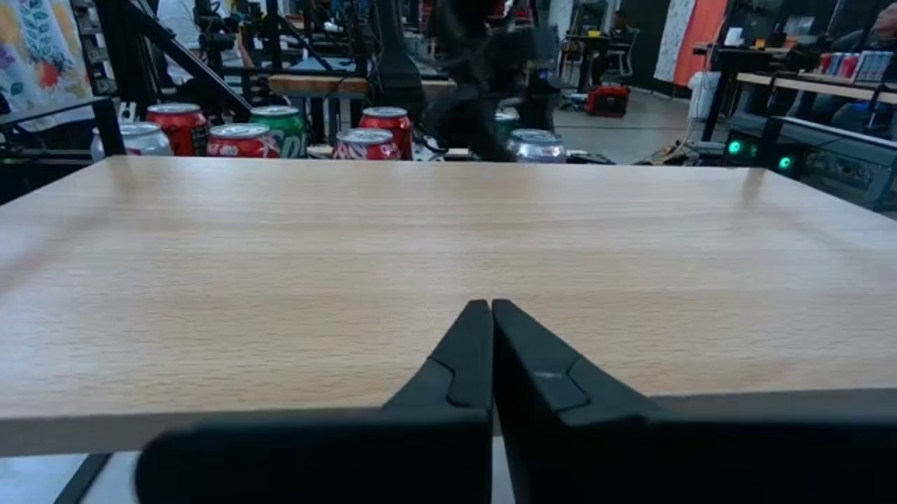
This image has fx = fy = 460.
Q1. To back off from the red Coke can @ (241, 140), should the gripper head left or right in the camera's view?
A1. right

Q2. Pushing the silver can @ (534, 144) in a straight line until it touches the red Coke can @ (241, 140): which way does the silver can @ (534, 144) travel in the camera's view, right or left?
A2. left

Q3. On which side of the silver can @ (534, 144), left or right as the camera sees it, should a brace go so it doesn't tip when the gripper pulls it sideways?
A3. left

